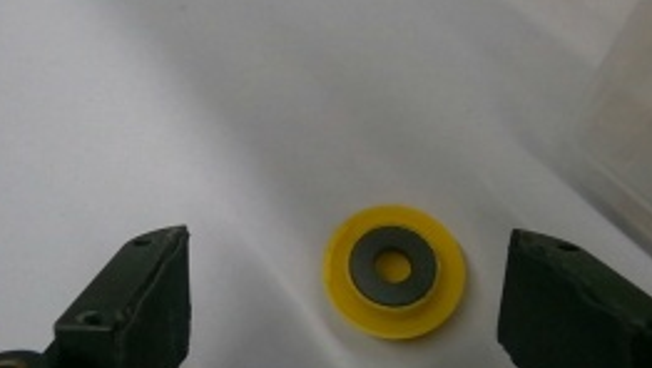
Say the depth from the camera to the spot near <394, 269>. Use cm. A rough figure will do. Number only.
12
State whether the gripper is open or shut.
The gripper is open, with its jaws spread apart.
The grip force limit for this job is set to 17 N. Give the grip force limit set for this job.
17 N
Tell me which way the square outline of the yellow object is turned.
The yellow object isn't square; its outline is round.
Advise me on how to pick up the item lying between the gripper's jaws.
Lower the open jaws to either side of it and close them gently on its outer rim.
